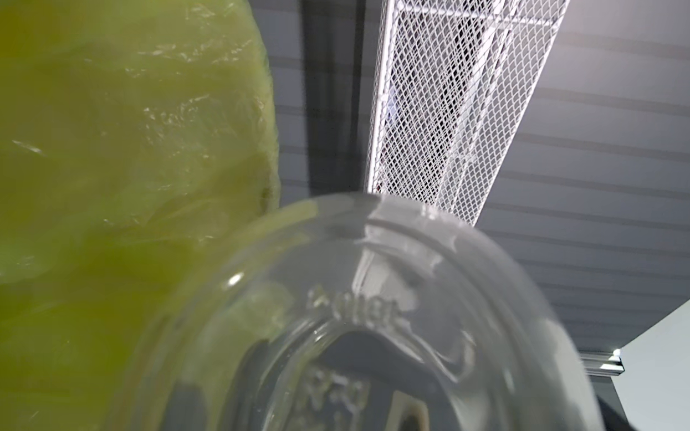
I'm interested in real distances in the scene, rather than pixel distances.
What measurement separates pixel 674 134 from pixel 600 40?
0.16 m

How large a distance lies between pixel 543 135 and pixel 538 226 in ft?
0.52

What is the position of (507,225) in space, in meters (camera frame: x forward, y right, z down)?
(0.528, 0.238, 0.012)

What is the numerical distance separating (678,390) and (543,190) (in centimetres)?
49.5

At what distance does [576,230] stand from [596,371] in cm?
45.0

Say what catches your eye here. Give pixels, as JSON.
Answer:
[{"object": "clear empty jar", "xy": [358, 345]}]

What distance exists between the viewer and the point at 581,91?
37.0cm

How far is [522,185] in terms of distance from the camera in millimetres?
472

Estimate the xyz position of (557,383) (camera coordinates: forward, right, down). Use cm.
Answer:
(7.5, 4.4, 3.2)

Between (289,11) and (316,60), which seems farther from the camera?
(316,60)

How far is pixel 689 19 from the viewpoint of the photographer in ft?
1.01

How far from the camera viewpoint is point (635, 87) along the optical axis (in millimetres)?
359

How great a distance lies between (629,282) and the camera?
598 millimetres

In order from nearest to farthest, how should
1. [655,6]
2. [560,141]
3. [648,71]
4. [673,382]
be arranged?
1. [655,6]
2. [648,71]
3. [560,141]
4. [673,382]

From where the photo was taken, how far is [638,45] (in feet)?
1.08

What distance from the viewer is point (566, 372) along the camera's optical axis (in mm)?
76

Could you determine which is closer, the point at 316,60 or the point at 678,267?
the point at 316,60

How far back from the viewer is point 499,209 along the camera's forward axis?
0.51m
